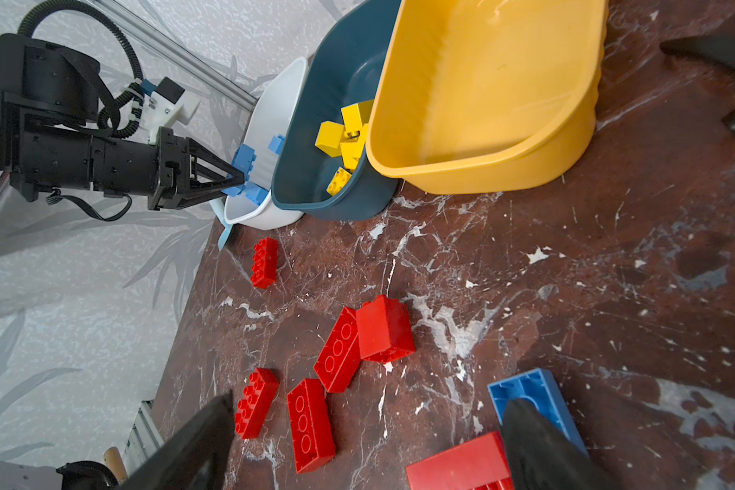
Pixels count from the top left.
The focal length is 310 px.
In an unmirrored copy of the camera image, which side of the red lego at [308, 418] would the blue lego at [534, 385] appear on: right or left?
Right

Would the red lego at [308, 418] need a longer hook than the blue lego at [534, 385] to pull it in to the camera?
Yes

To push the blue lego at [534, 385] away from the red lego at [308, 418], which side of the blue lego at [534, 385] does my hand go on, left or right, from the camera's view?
Left

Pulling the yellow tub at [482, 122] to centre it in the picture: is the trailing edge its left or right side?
Right

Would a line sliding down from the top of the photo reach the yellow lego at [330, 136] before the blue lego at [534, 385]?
Yes

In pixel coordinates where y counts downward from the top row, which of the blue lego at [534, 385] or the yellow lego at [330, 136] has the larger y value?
The blue lego

